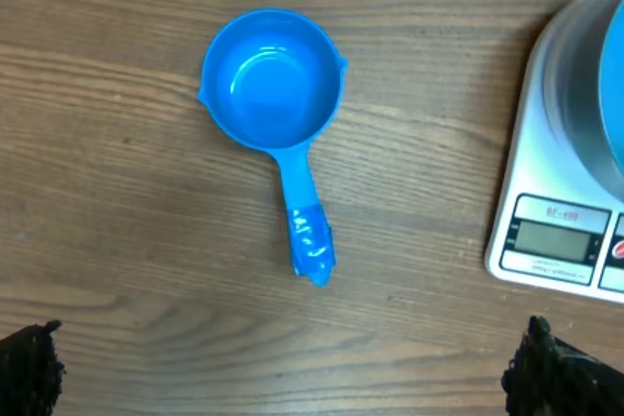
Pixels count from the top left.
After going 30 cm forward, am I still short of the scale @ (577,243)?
No.
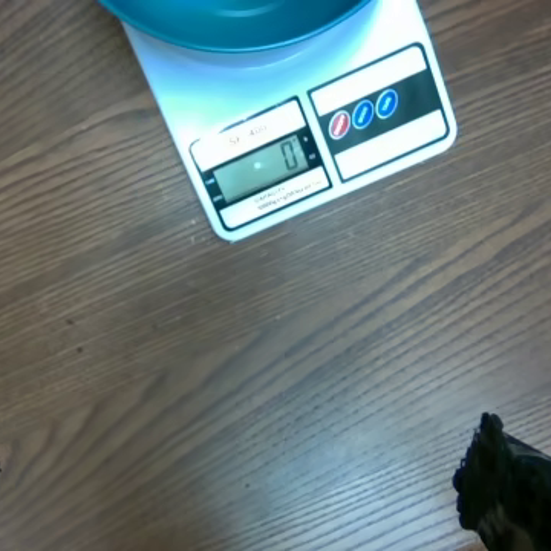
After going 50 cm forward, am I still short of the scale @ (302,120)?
No.
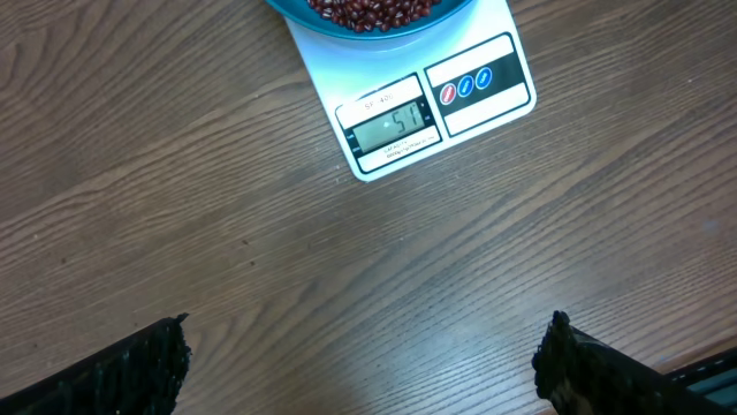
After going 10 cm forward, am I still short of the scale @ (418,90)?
Yes.
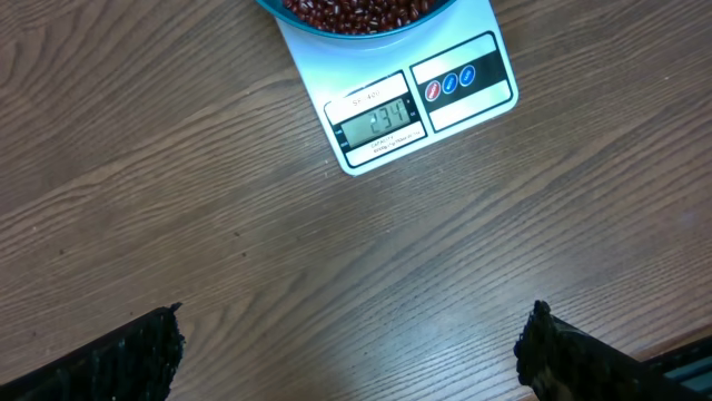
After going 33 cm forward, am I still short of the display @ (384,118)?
No.
